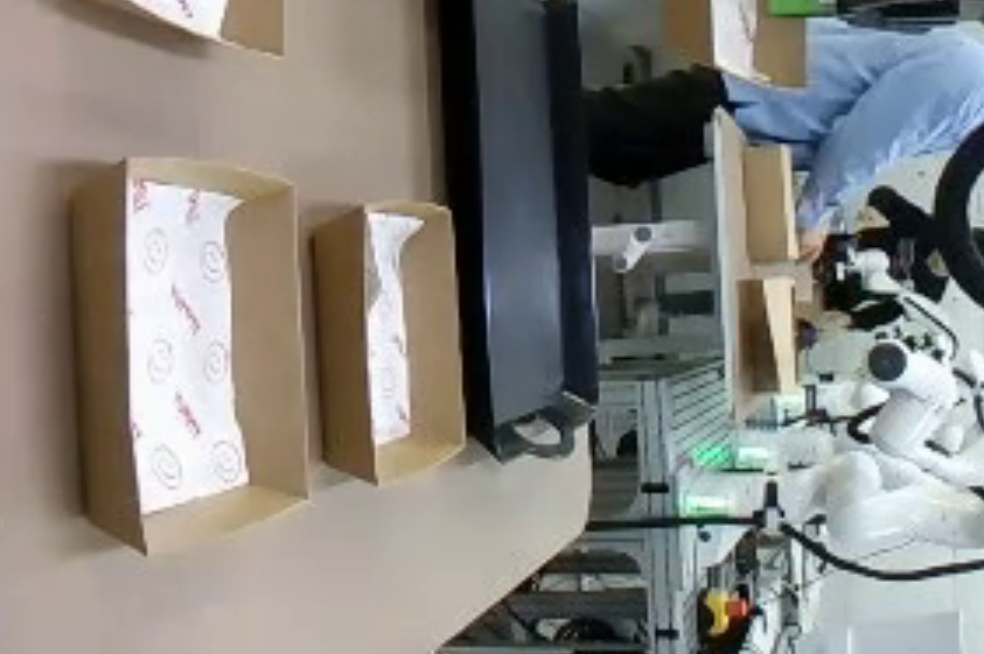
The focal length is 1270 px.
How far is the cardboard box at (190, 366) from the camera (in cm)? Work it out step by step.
True size ≈ 15.9 cm
Edges: (182, 160), (198, 544)
Apparent size = √((198 - 182)² + (544 - 160)²) = 384 px
Depth = focal length × true size / apparent size = 1270 × 15.9 / 384 = 52.6 cm
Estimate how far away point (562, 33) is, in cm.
105.6
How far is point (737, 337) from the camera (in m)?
2.474
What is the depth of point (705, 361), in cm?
270.3
